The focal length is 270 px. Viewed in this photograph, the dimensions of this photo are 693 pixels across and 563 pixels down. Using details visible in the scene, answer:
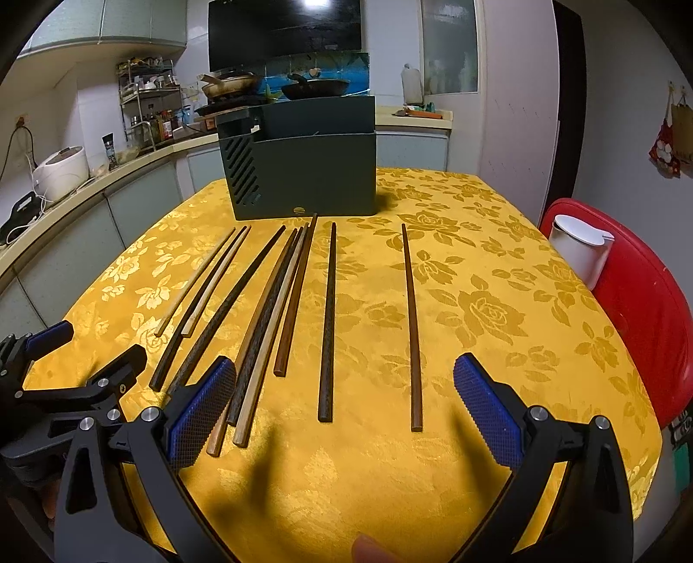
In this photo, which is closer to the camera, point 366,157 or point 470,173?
point 366,157

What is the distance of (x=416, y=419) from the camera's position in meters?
0.14

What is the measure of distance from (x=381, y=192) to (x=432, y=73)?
1139 mm

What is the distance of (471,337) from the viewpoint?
0.18m

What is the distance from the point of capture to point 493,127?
0.62m

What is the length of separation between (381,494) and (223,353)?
0.14m

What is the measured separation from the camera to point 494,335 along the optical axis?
18.3 centimetres

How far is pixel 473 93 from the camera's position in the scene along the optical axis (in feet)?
2.00

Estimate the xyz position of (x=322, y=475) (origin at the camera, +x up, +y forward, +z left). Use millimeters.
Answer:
(-101, 114, 11)

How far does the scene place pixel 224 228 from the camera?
354 mm

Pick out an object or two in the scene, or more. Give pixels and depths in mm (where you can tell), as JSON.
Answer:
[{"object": "red chair", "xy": [636, 303]}, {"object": "white container", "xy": [580, 251]}, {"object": "dark chopstick", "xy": [413, 329], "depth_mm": 195}]

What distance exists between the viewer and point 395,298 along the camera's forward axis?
223 mm

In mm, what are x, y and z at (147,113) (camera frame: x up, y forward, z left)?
(926, 918, 1066)

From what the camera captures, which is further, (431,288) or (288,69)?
(288,69)

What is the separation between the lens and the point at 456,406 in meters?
0.14

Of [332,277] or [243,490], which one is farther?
[332,277]

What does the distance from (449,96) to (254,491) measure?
4.015 feet

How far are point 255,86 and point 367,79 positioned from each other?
624 mm
